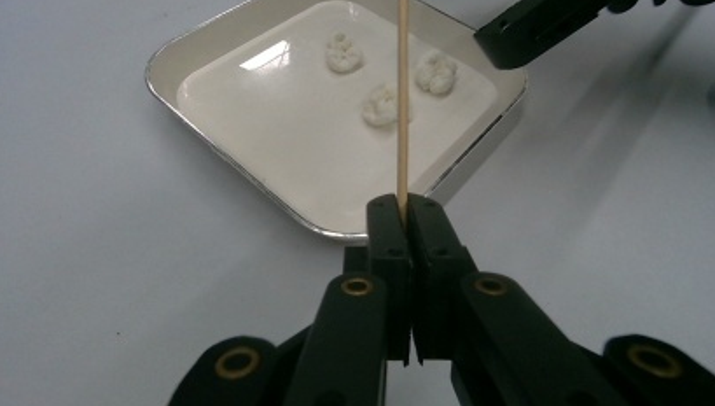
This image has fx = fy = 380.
Taking depth into account, pixel x=492, y=147 and pixel x=675, y=88 are 0.133 meters apart.
The depth at pixel x=247, y=20 is 0.216 meters.
Measured in 3D, the distance from pixel x=420, y=387 to pixel x=116, y=210 is 0.142 meters.
